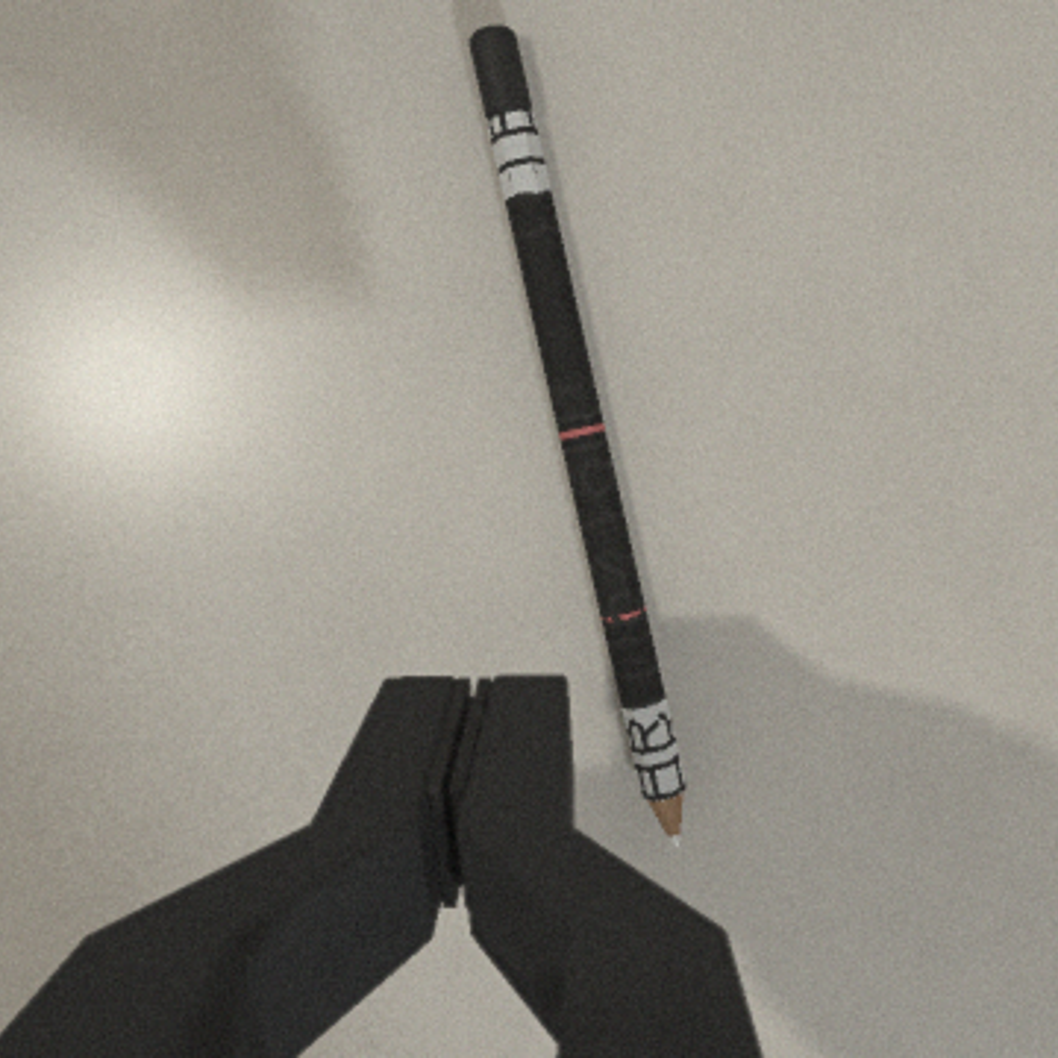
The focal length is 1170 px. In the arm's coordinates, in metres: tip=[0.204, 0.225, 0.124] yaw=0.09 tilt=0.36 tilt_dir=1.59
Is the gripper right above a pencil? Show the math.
Pencil: pixel (580, 418)
Going straight down, the gripper lands at: (524, 646)
Offset right in the image ≈ 0.012 m
Offset up in the image ≈ 0.040 m
Image right, in the arm's axes = (cos(yaw), sin(yaw)) = (cos(0.09), sin(0.09)) = (0.996, 0.090)
Image up, in the arm's axes = (-sin(yaw), cos(yaw)) = (-0.090, 0.996)
Move = offset right × image right + offset up × image up = 0.012 × (0.996, 0.090) + 0.040 × (-0.090, 0.996) = (0.008, 0.041) m
New position = tip + move = (0.204, 0.225) + (0.008, 0.041) = (0.212, 0.266) m
Length of the move = √(0.008² + 0.041²) = 0.042 m
Lined up (within 0.02 m)? 0.042 ≥ 0.02, so no
